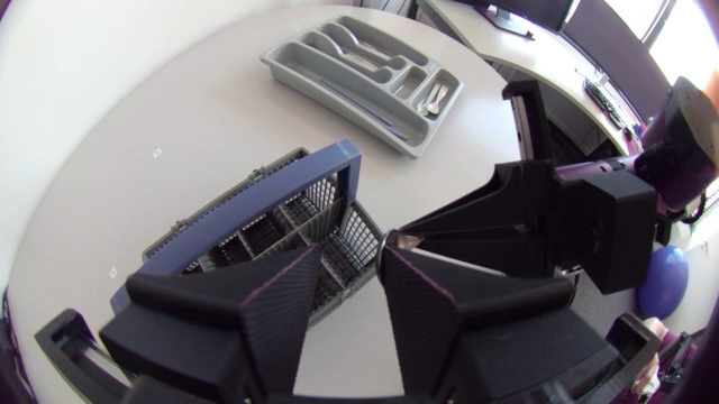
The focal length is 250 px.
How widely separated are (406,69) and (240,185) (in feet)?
1.336

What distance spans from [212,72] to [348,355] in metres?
0.610

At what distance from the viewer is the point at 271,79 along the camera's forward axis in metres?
0.488

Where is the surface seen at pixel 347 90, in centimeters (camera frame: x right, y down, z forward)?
(-0.2, -18.6, 48.5)

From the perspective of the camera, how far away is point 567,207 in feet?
0.313

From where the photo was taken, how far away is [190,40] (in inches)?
20.61

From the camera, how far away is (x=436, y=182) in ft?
1.365

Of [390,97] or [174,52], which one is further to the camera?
[174,52]

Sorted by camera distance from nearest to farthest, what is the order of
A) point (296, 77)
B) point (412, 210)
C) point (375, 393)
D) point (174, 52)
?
1. point (375, 393)
2. point (412, 210)
3. point (296, 77)
4. point (174, 52)

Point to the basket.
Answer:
(337,180)

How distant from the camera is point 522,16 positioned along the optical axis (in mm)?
812

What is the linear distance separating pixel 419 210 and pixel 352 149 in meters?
0.255

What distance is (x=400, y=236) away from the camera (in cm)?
14.7

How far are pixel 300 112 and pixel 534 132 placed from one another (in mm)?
402

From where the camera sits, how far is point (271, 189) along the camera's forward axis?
141mm

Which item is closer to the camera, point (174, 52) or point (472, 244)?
point (472, 244)

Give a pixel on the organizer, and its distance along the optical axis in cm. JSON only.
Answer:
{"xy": [337, 107], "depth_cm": 43.8}

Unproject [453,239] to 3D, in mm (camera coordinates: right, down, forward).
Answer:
(59, 32, 133)

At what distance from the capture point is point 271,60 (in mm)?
431
